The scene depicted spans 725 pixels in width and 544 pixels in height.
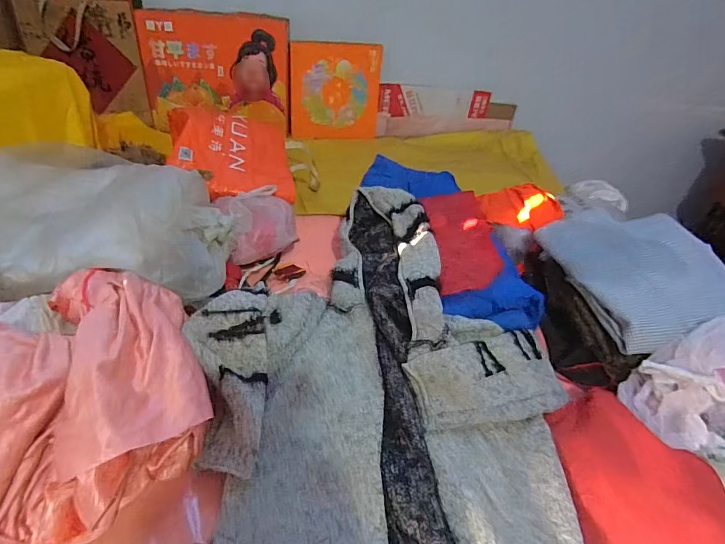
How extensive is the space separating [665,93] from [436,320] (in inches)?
70.38

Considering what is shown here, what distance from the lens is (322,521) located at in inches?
18.59

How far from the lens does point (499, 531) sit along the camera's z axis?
0.47 meters

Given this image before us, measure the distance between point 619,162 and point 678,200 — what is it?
0.914 ft

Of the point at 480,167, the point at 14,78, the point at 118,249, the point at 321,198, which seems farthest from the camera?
the point at 480,167

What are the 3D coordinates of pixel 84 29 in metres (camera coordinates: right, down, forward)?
(-0.811, -0.709, 1.170)

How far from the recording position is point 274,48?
1.27 m

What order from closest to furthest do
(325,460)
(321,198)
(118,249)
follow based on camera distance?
(325,460) → (118,249) → (321,198)

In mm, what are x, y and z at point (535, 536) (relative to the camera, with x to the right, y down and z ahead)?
(191, 295, 477)

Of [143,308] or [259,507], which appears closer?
[259,507]

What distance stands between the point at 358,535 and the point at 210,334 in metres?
0.32

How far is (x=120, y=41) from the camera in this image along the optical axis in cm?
120.2

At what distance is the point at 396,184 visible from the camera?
3.033 feet

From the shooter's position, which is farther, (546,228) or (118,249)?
(546,228)

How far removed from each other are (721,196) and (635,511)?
162.3 centimetres

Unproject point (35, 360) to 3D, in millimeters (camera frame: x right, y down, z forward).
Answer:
(-371, 101, 447)

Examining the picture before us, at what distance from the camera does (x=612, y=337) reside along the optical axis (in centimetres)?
64.8

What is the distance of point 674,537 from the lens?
18.35 inches

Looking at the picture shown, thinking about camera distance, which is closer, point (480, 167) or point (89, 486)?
point (89, 486)

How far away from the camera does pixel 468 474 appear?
0.52 m

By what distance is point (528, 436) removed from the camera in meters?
0.56

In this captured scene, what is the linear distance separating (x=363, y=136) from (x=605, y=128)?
119.1 cm

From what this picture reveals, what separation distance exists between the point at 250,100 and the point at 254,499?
1.20 m
